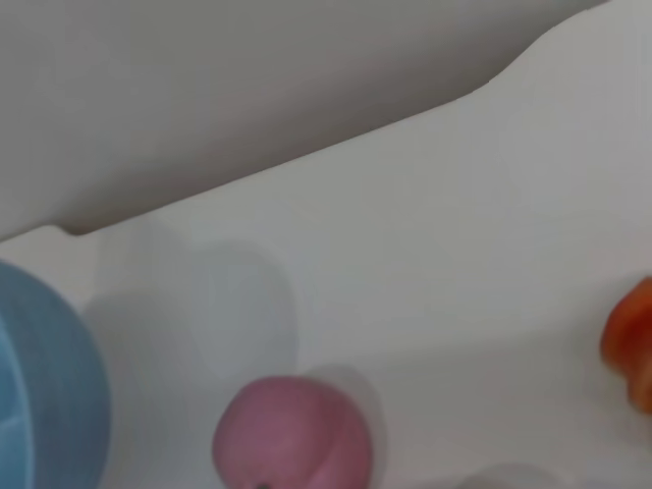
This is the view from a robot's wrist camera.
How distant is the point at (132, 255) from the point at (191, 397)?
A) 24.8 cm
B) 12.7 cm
B
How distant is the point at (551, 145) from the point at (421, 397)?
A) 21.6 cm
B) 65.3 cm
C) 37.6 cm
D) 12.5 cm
D
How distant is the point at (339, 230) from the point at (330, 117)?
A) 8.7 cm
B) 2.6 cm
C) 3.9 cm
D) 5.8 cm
A
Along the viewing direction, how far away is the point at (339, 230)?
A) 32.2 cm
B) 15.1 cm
A
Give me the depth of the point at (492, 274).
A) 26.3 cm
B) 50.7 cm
A
